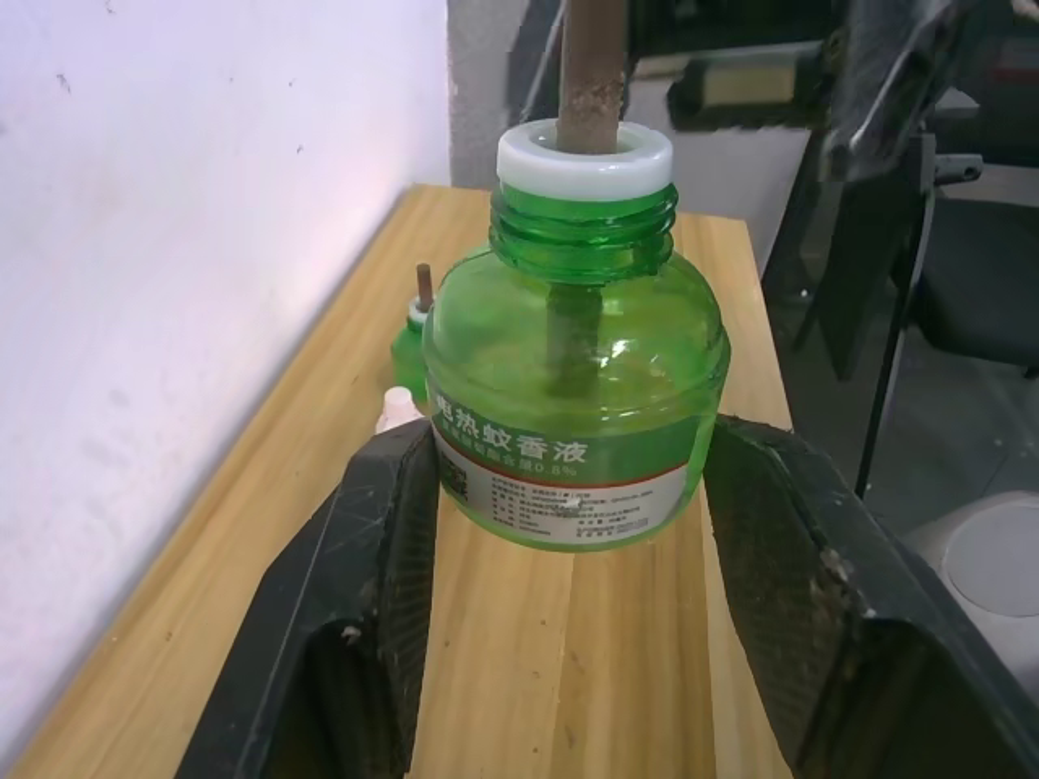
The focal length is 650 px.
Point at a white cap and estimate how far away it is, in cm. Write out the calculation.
Position in the image: (629, 174)
Edges: (499, 157), (671, 164)
Span in pixels = √((671 - 499)² + (164 - 157)²) = 172 px
Actual span ≈ 2.0 cm
Depth = focal length · actual span / span in pixels = 650 · 2.0 / 172 = 7.6 cm
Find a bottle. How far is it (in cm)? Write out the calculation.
Position in the image: (575, 341)
Edges: (577, 154), (577, 550)
Span in pixels = 550 - 154 = 396 px
Actual span ≈ 5.0 cm
Depth = focal length · actual span / span in pixels = 650 · 5.0 / 396 = 8.2 cm
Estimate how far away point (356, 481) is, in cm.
7.6
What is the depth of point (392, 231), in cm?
51.0
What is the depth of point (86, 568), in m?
0.244
